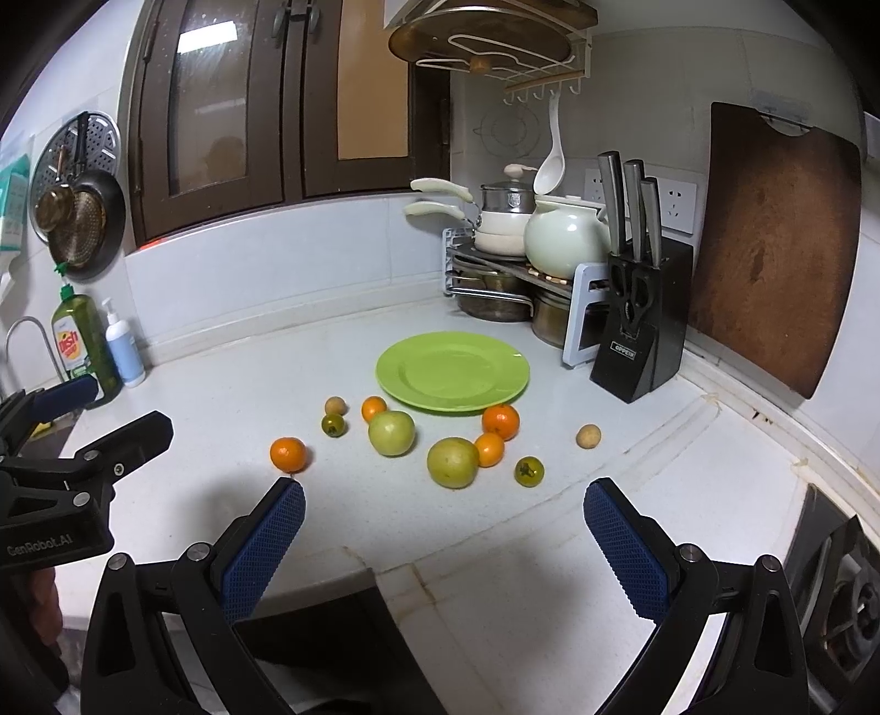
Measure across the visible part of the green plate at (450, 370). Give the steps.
True size: about 21.6 cm
Opposite edges: (375, 372), (529, 372)
Size in pixels = 529 - 375 = 154 px
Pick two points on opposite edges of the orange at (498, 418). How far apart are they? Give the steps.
True size: about 4.2 cm
Opposite edges: (483, 413), (519, 427)
Size in pixels = sqrt((519 - 483)^2 + (427 - 413)^2) = 39 px
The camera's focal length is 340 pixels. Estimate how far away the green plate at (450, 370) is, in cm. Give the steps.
Depth = focal length * true size / size in pixels = 340 * 21.6 / 154 = 47.7 cm
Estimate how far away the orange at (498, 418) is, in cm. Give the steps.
Depth = focal length * true size / size in pixels = 340 * 4.2 / 39 = 36.6 cm
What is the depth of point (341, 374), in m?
0.499
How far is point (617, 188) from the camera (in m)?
0.314
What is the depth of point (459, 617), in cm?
20.7
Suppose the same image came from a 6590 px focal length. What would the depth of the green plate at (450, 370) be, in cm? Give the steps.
Depth = focal length * true size / size in pixels = 6590 * 21.6 / 154 = 924.3 cm
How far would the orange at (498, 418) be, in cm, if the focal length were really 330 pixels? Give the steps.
Depth = focal length * true size / size in pixels = 330 * 4.2 / 39 = 35.5 cm
